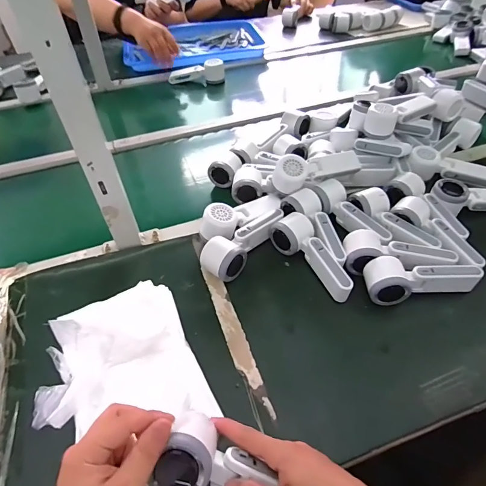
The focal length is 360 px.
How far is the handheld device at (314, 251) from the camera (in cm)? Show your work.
Edges: (273, 223), (348, 298)
Real span ≈ 16.5 cm
Span in pixels = √((348 - 273)² + (298 - 223)²) = 106 px
Distance from the camera = focal length × real span / span in pixels = 360 × 16.5 / 106 = 56.0 cm
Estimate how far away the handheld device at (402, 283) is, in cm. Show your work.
Edges: (366, 288), (481, 268)
Real span ≈ 17.4 cm
Span in pixels = √((481 - 366)² + (288 - 268)²) = 117 px
Distance from the camera = focal length × real span / span in pixels = 360 × 17.4 / 117 = 53.5 cm
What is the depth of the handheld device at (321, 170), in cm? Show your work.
Edges: (271, 183), (356, 154)
Real span ≈ 16.2 cm
Span in pixels = √((356 - 271)² + (183 - 154)²) = 90 px
Distance from the camera = focal length × real span / span in pixels = 360 × 16.2 / 90 = 64.8 cm
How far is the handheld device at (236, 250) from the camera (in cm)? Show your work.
Edges: (278, 208), (220, 280)
Real span ≈ 15.0 cm
Span in pixels = √((278 - 220)² + (280 - 208)²) = 92 px
Distance from the camera = focal length × real span / span in pixels = 360 × 15.0 / 92 = 58.7 cm
